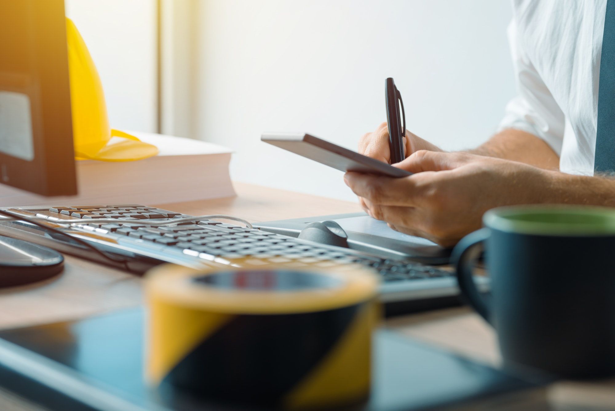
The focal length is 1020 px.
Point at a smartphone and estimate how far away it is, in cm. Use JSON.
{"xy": [331, 154], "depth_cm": 87.0}
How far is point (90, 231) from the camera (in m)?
0.873
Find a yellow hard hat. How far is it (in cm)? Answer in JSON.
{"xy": [94, 111], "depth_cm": 118.3}
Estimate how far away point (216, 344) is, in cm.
57.1
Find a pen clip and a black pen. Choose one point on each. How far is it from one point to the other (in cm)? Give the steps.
Pen clip: pixel (402, 112), depth ~ 107.0 cm
Black pen: pixel (394, 122), depth ~ 107.2 cm
Offset in the image plane ~ 1.3 cm
Depth offset = 107.2 - 107.0 = 0.2 cm
Distance = sqrt(offset in the image plane**2 + depth offset**2) = sqrt(1.3**2 + 0.2**2) = 1.3 cm
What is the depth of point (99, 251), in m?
0.844
